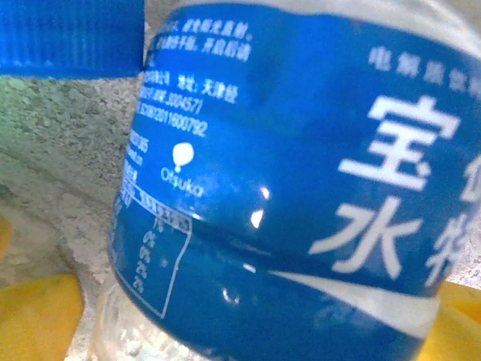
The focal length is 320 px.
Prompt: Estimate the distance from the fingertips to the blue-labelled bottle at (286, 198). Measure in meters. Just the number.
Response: 0.06

